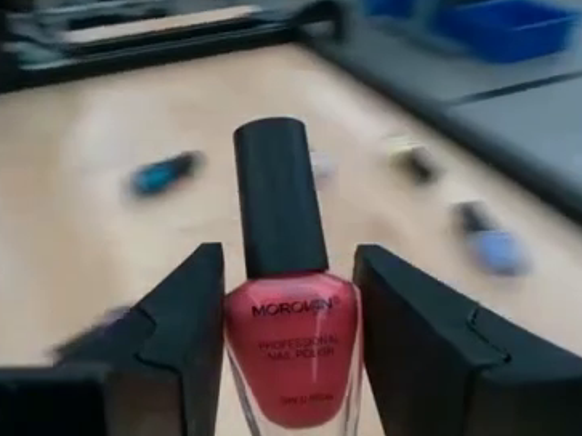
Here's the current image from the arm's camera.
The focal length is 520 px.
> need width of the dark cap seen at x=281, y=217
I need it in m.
0.014 m
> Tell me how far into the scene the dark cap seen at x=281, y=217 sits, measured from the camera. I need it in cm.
9.7 cm
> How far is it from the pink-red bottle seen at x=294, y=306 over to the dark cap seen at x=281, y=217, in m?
0.017 m
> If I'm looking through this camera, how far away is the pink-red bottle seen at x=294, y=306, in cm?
8.7 cm
